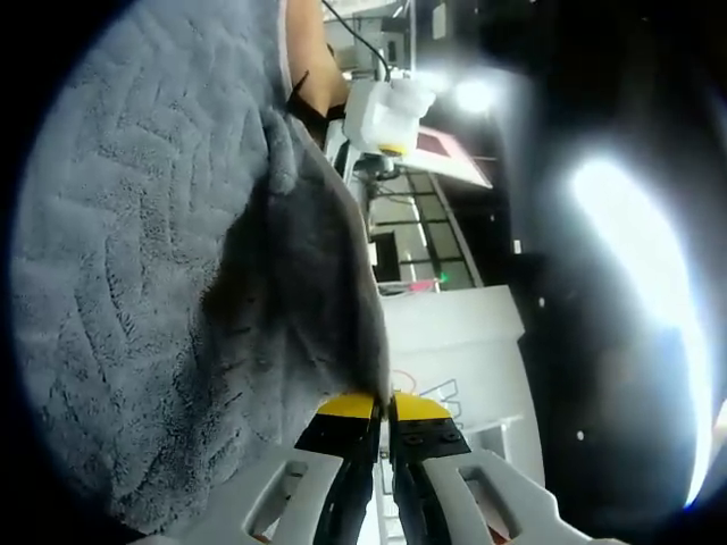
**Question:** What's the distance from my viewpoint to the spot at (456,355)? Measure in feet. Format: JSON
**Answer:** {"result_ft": 8.6}

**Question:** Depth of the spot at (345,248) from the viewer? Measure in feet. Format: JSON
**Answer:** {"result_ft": 0.4}

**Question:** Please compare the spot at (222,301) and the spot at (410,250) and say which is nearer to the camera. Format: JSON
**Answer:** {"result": "spot at (222,301)"}

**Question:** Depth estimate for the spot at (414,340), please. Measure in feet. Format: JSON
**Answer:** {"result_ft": 8.5}

